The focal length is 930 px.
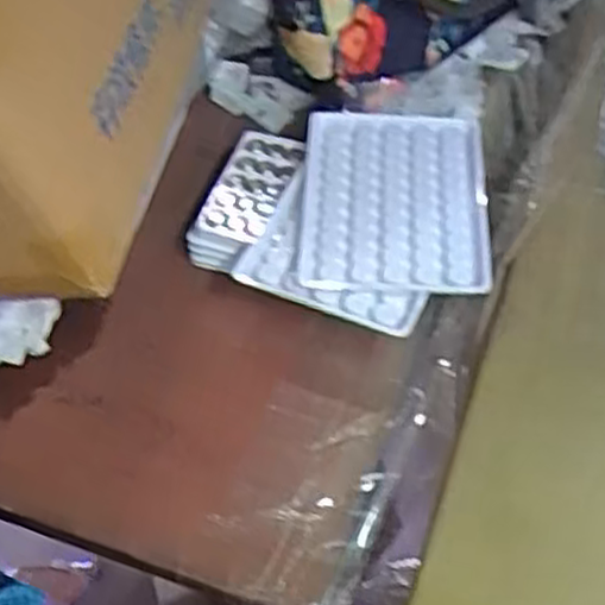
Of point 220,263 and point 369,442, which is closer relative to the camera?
point 369,442

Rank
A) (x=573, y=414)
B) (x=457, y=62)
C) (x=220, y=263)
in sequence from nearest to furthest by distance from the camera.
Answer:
(x=573, y=414) → (x=220, y=263) → (x=457, y=62)

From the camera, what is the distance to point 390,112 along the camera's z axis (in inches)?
21.11

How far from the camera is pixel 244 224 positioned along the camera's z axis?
496mm

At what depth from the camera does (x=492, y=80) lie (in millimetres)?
590

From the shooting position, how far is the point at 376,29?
0.548 metres

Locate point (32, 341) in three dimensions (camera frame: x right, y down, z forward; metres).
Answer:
(-0.134, 0.020, 0.460)

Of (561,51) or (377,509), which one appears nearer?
(377,509)

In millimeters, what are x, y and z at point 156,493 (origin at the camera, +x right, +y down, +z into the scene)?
(-67, 87, 417)

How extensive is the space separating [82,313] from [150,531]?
5.25 inches

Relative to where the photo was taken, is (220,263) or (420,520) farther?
(220,263)

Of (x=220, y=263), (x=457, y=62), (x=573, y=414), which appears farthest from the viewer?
(x=457, y=62)

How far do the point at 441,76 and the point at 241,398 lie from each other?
260mm

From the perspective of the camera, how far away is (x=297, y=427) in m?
0.443

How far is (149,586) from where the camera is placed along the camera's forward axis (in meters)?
0.615

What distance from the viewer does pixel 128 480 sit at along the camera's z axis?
1.380 feet

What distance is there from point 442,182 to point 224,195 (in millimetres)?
119

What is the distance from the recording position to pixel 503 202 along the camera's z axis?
503 mm

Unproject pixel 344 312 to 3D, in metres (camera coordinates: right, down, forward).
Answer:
(0.020, 0.005, 0.457)

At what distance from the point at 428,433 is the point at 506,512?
7.0 cm

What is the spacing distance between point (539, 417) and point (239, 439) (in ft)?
0.456

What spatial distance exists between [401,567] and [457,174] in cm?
22.0

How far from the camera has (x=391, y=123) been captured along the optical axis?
53.1cm
